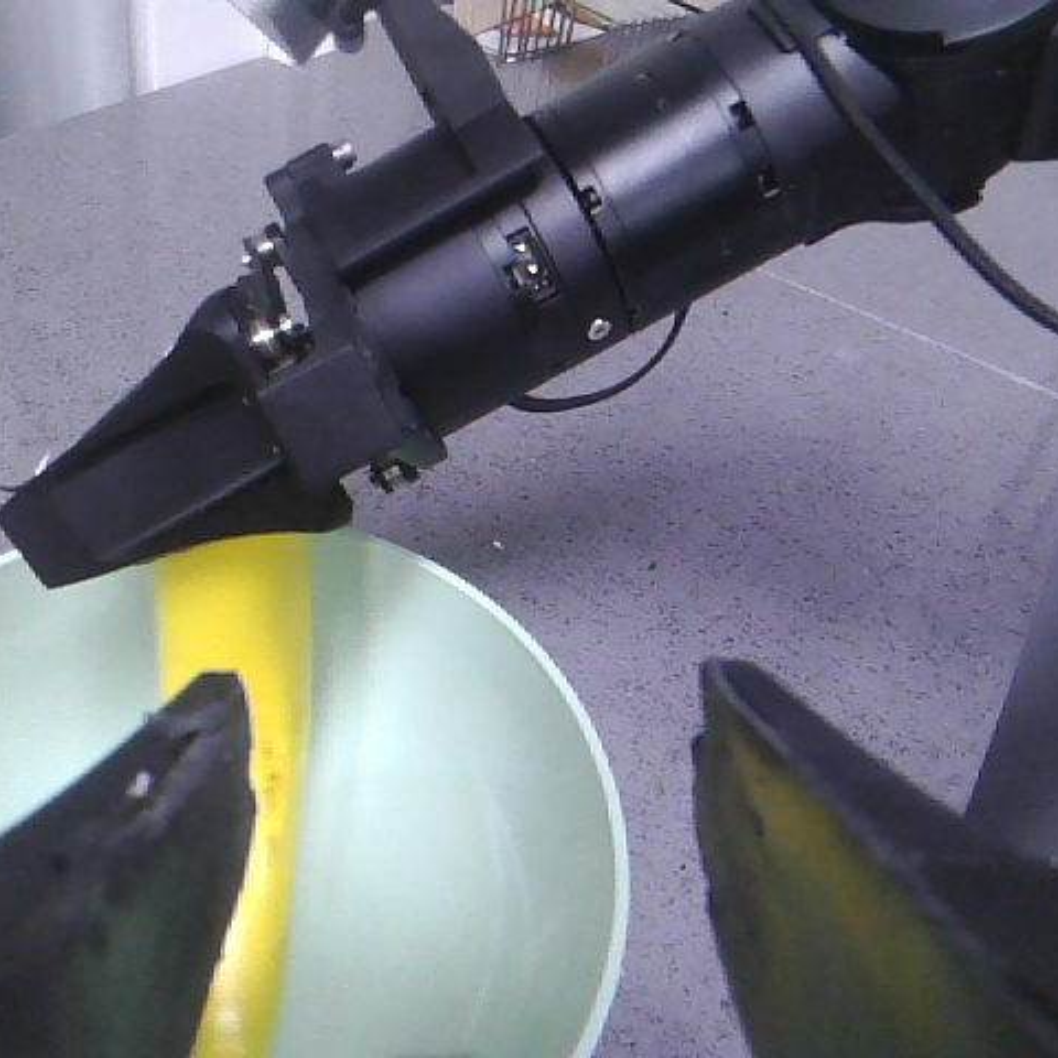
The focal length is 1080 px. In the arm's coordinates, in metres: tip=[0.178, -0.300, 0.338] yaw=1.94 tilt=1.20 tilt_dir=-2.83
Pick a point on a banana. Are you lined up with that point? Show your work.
Banana: at (241, 640)
Going straight down, the gripper lands: below the image
Offset right in the image ≈ -0.036 m
Offset up in the image ≈ 0.122 m
Image right, in the arm's axes = (cos(yaw), sin(yaw)) = (cos(1.94), sin(1.94)) = (-0.361, 0.933)
Image up, in the arm's axes = (-sin(yaw), cos(yaw)) = (-0.933, -0.361)
Move = offset right × image right + offset up × image up = -0.036 × (-0.361, 0.933) + 0.122 × (-0.933, -0.361) = (-0.101, -0.078) m
New position = tip + move = (0.178, -0.300) + (-0.101, -0.078) = (0.077, -0.378) m
Length of the move = √((-0.101)² + (-0.078)²) = 0.128 m
Lined up (within 0.02 m)? 0.128 ≥ 0.02, so no
